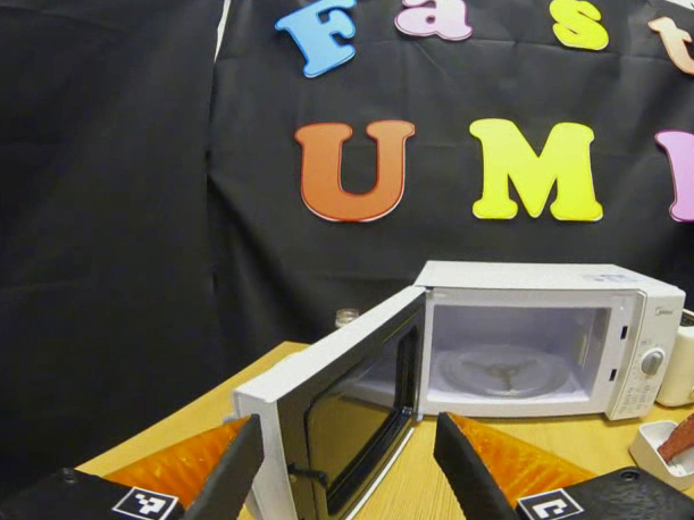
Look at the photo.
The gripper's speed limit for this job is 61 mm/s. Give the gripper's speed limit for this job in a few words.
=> 61 mm/s
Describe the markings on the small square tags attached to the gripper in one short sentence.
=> They have blocky black and white patterns.
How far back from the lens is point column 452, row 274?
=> approx. 56.1 cm
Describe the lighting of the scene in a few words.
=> Bright and fairly even
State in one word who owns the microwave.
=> Unknown
